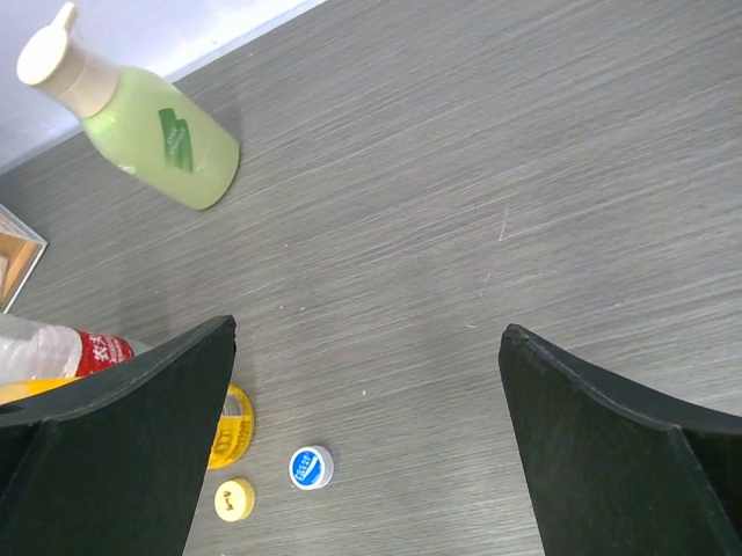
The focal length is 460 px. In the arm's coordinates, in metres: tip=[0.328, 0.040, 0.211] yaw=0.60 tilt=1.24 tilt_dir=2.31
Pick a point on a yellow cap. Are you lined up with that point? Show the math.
Yellow cap: at (234, 499)
Where the gripper would land if it went straight down: (477, 388)
Error right in the image ≈ -0.190 m
Error up in the image ≈ -0.078 m
Image right, in the arm's axes = (cos(yaw), sin(yaw)) = (cos(0.60), sin(0.60)) = (0.825, 0.565)
Image up, in the arm's axes = (-sin(yaw), cos(yaw)) = (-0.565, 0.825)
Move = error right * image right + error up * image up = -0.190 * (0.825, 0.565) + (-0.078) * (-0.565, 0.825) = (-0.113, -0.172) m
Target = tip + move = (0.328, 0.040) + (-0.113, -0.172) = (0.215, -0.132) m
Length of the move = sqrt((-0.113)^2 + (-0.172)^2) = 0.206 m
Lined up (within 0.02 m)? 0.206 >= 0.02, so no
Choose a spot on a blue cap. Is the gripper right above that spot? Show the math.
Blue cap: at (310, 466)
Where the gripper would land if it went straight down: (477, 388)
Error right in the image ≈ -0.122 m
Error up in the image ≈ -0.052 m
Image right, in the arm's axes = (cos(yaw), sin(yaw)) = (cos(0.60), sin(0.60)) = (0.825, 0.565)
Image up, in the arm's axes = (-sin(yaw), cos(yaw)) = (-0.565, 0.825)
Move = error right * image right + error up * image up = -0.122 * (0.825, 0.565) + (-0.052) * (-0.565, 0.825) = (-0.071, -0.112) m
Target = tip + move = (0.328, 0.040) + (-0.071, -0.112) = (0.257, -0.072) m
Length of the move = sqrt((-0.071)^2 + (-0.112)^2) = 0.133 m
Lined up (within 0.02 m)? 0.133 >= 0.02, so no
